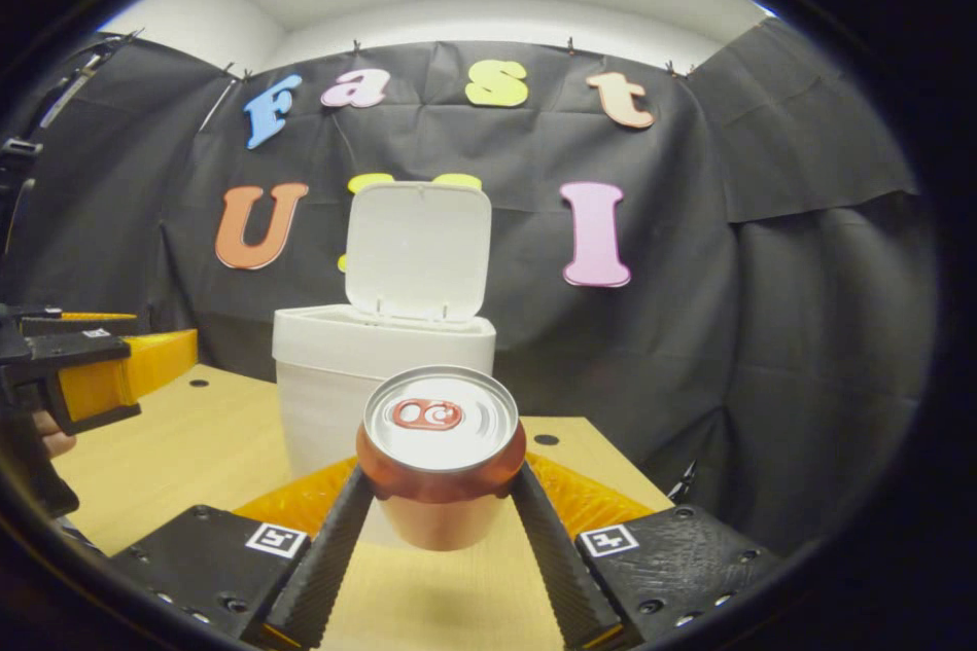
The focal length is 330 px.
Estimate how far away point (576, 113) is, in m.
0.724
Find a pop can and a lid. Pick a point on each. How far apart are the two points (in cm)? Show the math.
Pop can: at (439, 439), depth: about 10.6 cm
Lid: at (421, 221), depth: about 41.5 cm
Offset across the image: about 18.8 cm
Depth offset = 41.5 - 10.6 = 30.9 cm
Distance = sqrt(offset across the image^2 + depth offset^2) = sqrt(18.8^2 + 30.9^2) = 36.2 cm
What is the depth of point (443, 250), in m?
0.420
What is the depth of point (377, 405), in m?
0.119
